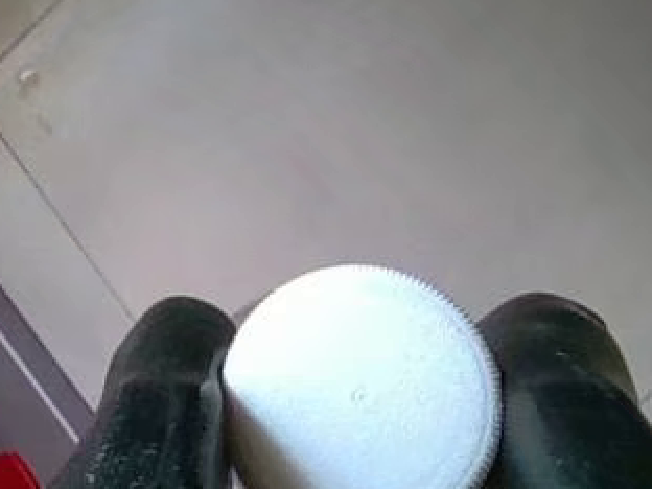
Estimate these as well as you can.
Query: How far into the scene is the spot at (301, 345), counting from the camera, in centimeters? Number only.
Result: 8.3
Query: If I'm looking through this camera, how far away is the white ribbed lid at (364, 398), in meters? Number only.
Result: 0.079
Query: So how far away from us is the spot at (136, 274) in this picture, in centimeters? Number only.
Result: 73.4
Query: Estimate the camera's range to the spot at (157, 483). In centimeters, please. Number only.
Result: 6.3
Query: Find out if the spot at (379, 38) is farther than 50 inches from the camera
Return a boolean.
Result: False
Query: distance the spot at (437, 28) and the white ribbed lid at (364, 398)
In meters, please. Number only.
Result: 0.628
